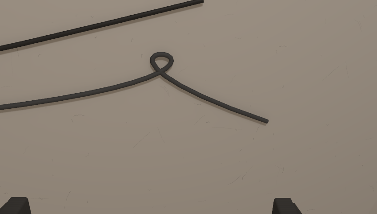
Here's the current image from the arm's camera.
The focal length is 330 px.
(1) How do point (181,75) and point (327,129) compare, which is closer to the camera?
Solution: Point (181,75) is in front.
(2) Point (331,12) is less than 18 inches from camera, true? Write 1 for yes and 0 for no.
Solution: 1
(3) Give me the depth of point (309,72). No need to be exact.
Solution: Point (309,72) sits about 13 inches away.
